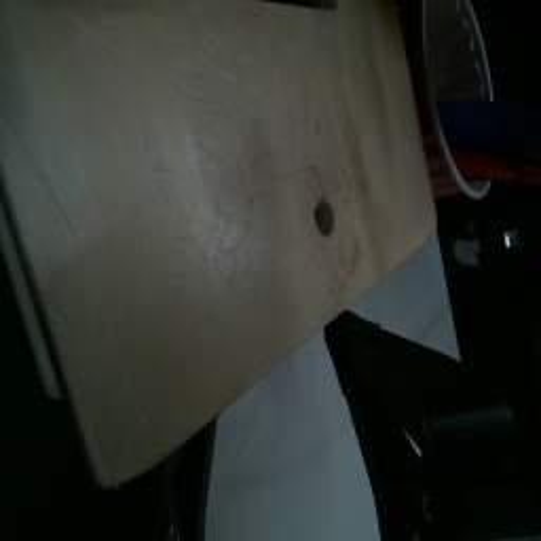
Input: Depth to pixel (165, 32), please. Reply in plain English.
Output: In camera coordinates, pixel (165, 32) has a depth of 7.6 centimeters.
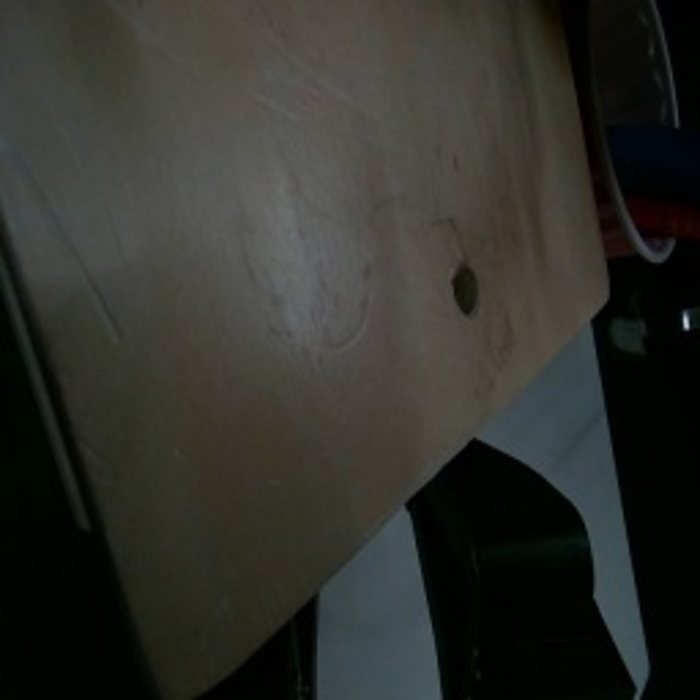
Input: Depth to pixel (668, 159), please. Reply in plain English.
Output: In camera coordinates, pixel (668, 159) has a depth of 18.1 centimeters.
